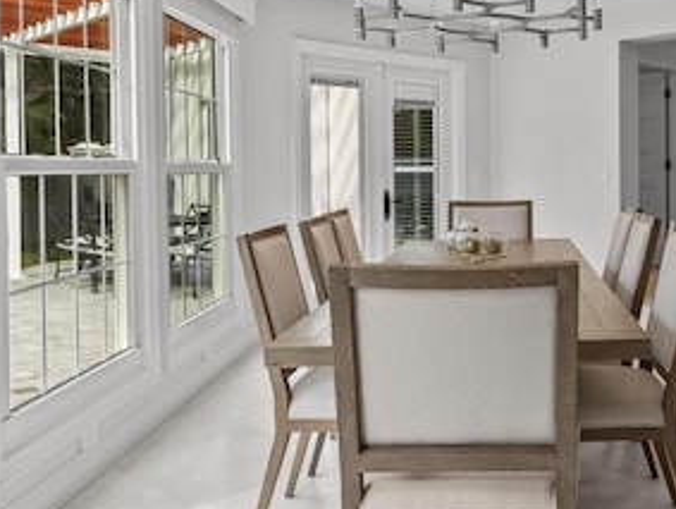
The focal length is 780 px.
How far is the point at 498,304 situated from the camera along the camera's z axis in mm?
1616

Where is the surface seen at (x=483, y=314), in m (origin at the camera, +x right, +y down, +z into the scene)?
(0.31, 0.12, 1.63)

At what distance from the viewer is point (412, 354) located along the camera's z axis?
5.56ft

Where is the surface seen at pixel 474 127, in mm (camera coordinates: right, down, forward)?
(1132, -1051, 6351)

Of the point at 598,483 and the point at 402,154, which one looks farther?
the point at 402,154

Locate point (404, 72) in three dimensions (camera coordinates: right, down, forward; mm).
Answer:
(525, -1409, 5990)

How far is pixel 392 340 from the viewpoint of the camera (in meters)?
1.69

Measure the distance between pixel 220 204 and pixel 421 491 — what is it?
327cm

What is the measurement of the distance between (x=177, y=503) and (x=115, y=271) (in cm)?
111

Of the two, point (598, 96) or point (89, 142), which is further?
point (598, 96)

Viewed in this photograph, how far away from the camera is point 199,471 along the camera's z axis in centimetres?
328

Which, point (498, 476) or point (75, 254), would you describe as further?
point (75, 254)

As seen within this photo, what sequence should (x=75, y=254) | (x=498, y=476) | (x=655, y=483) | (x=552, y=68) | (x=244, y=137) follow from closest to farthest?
(x=498, y=476) < (x=655, y=483) < (x=75, y=254) < (x=244, y=137) < (x=552, y=68)

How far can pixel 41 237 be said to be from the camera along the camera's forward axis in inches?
123

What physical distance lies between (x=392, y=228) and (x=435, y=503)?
435 centimetres

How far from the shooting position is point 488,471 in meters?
1.76

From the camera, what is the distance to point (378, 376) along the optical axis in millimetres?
1728

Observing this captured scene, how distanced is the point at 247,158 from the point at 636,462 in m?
3.06

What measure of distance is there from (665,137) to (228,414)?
547cm

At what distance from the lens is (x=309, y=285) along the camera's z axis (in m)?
5.77

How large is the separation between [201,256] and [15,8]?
78.1 inches

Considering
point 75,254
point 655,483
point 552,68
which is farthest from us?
point 552,68

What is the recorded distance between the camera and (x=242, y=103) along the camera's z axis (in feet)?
16.4
